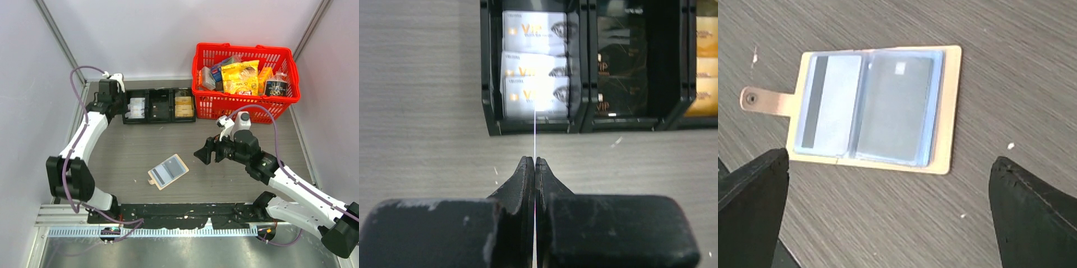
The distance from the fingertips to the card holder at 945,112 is 189 mm.
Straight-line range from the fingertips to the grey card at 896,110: 199 mm.
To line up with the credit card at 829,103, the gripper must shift left.
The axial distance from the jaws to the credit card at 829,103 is 165 mm.
